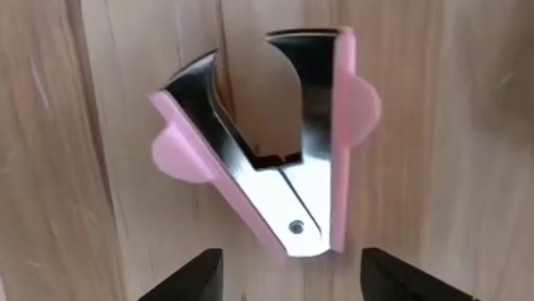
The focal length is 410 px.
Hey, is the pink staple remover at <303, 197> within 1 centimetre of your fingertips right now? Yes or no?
no
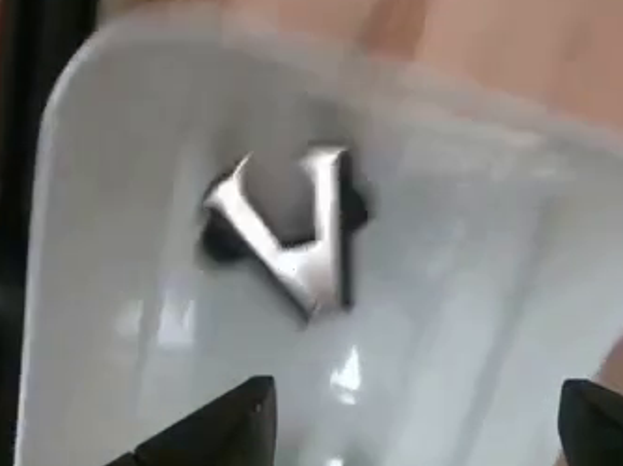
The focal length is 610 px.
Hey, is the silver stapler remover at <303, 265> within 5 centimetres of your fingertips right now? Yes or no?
no
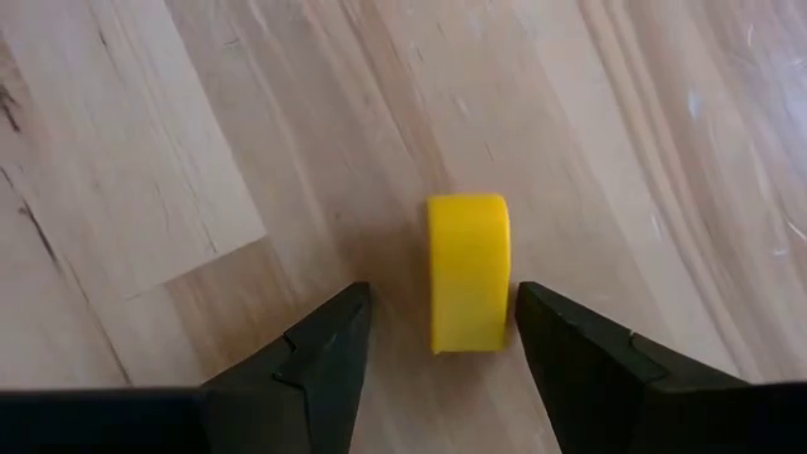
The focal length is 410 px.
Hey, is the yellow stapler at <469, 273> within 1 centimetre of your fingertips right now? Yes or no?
no
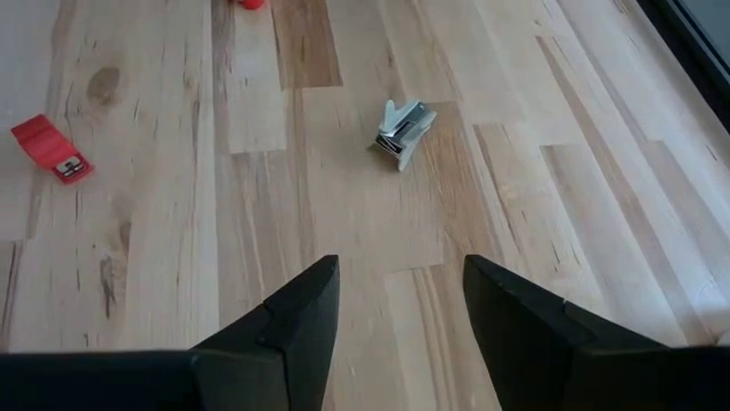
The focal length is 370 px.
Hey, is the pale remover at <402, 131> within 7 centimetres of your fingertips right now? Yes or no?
no
